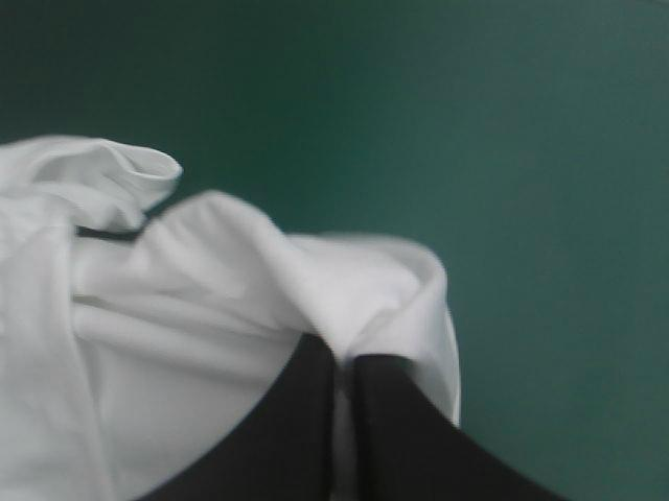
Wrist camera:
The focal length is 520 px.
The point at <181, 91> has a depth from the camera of 30.5 centimeters.
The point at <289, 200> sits 28.6 centimeters from the camera.
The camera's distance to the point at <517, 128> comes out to 27.7 centimeters.
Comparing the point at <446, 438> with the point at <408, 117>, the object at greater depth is the point at <408, 117>.
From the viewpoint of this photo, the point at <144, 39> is 31.4 centimeters away.
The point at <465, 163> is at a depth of 27.8 centimeters.
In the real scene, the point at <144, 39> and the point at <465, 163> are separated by 20.4 centimeters, point to point.
